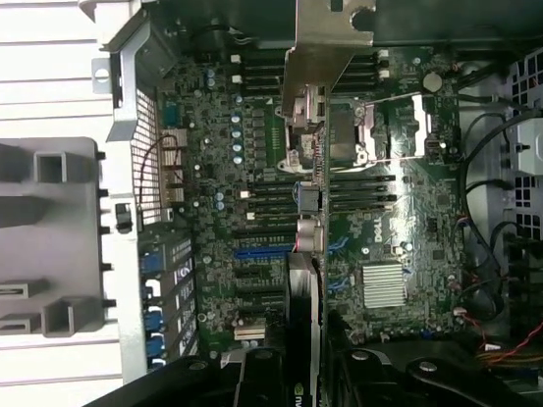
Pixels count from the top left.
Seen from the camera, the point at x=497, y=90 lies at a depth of 16 in.
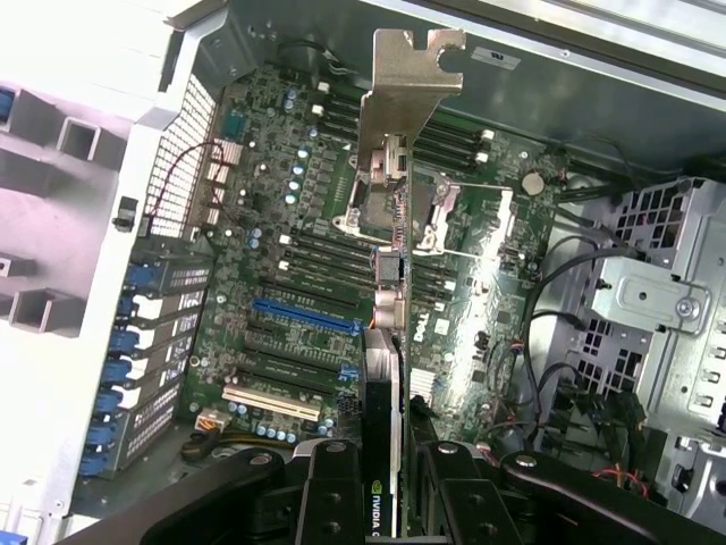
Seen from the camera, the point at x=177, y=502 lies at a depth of 3 in.
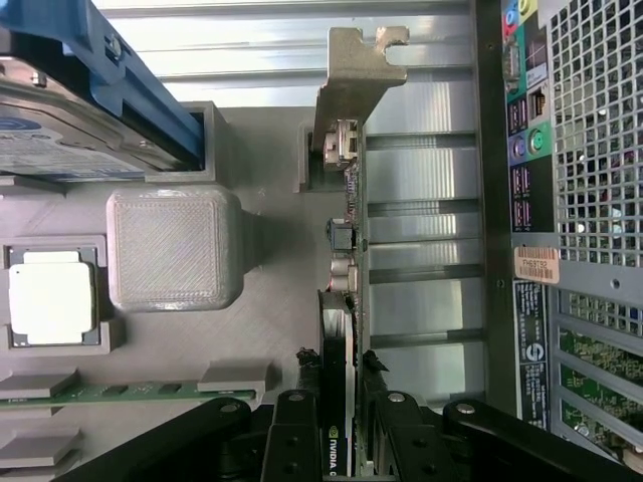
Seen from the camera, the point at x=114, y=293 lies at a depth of 3 in.
